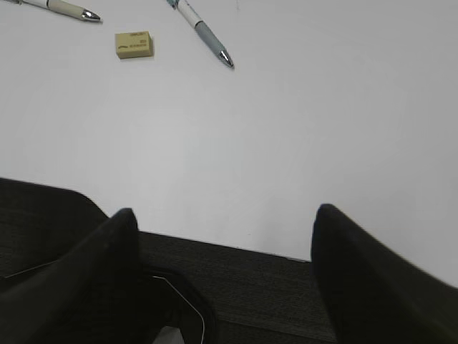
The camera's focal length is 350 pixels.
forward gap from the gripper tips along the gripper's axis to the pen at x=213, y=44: 251 mm
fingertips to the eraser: 265 mm
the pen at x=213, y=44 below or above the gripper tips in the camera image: above
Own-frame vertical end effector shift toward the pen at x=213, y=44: up
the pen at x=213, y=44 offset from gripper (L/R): 8 mm to the left
